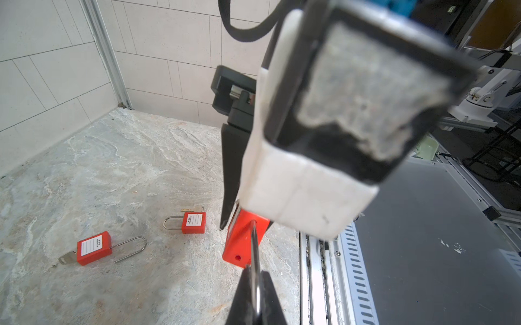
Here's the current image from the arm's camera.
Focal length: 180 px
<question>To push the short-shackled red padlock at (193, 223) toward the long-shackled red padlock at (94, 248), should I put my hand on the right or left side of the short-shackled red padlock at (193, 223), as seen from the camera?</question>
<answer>right</answer>
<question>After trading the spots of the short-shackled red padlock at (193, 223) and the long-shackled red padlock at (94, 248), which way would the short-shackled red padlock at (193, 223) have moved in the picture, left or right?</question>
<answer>left</answer>
